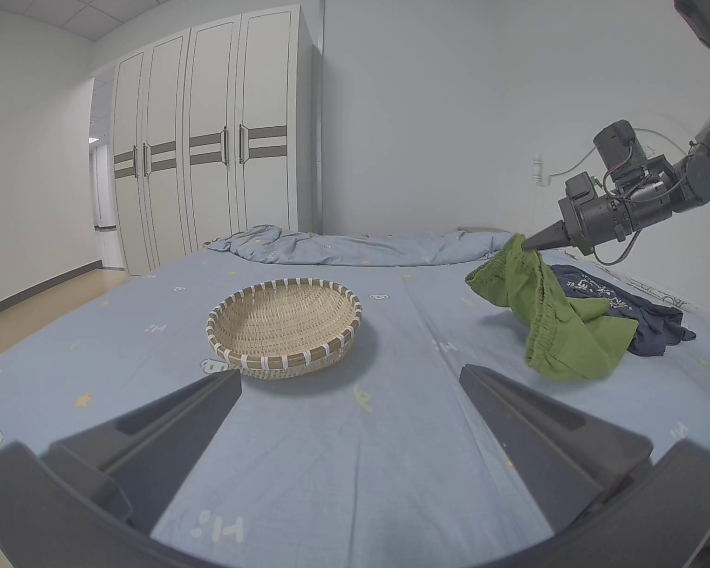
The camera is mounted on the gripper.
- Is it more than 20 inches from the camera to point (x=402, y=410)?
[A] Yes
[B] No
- B
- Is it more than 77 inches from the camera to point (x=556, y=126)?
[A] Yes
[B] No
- B
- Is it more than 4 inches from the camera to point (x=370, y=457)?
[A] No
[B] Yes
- B
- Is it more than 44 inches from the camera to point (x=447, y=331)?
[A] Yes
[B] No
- B
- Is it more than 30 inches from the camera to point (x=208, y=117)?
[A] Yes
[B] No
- A
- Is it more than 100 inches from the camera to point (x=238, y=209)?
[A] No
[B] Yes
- A
